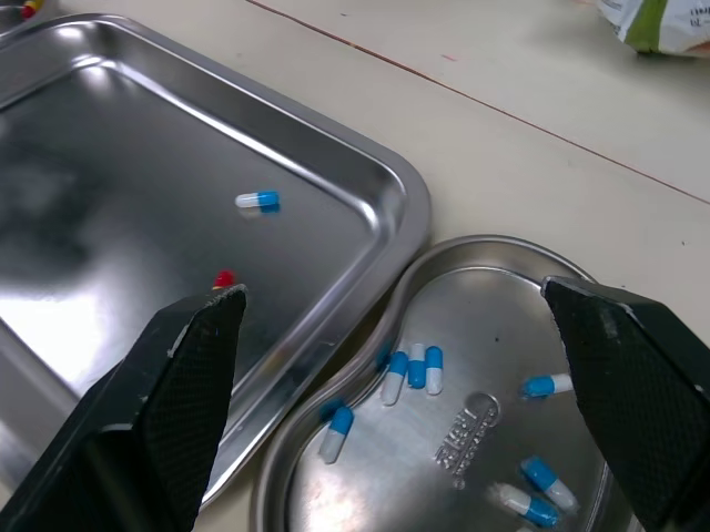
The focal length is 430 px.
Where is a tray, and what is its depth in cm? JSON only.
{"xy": [469, 299], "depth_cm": 19.9}
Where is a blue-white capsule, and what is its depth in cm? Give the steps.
Pixel: (341, 423)
Opposite edges: (324, 461), (348, 407)
Size in pixels = sqrt((348 - 324)^2 + (461 - 407)^2) = 59 px
Actual size: about 2.1 cm
Depth = focal length * actual size / size in pixels = 430 * 2.1 / 59 = 15.3 cm
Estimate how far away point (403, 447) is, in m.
0.167
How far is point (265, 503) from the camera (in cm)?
14.0
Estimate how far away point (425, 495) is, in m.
0.158
